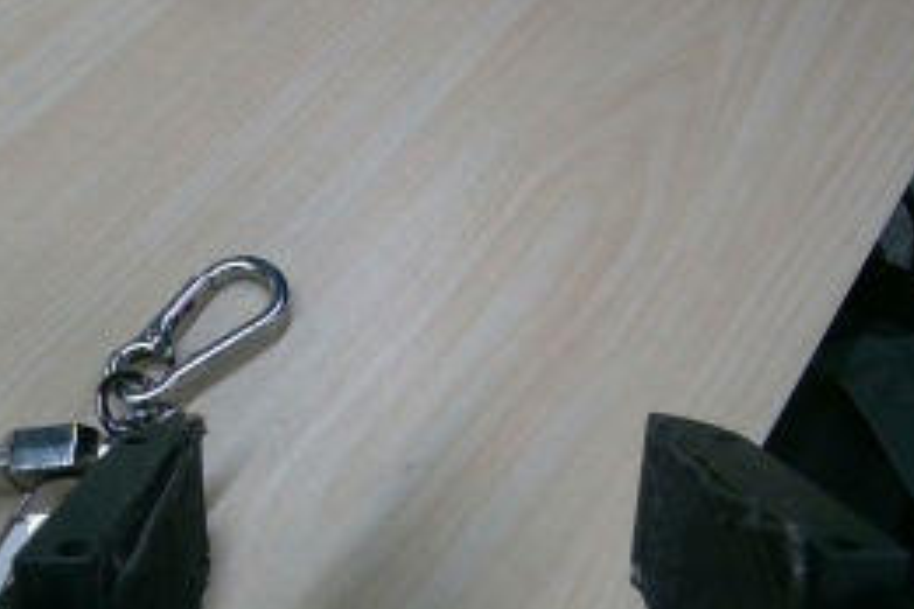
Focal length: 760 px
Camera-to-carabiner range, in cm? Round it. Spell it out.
Sixteen centimetres.

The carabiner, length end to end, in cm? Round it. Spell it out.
Five centimetres.

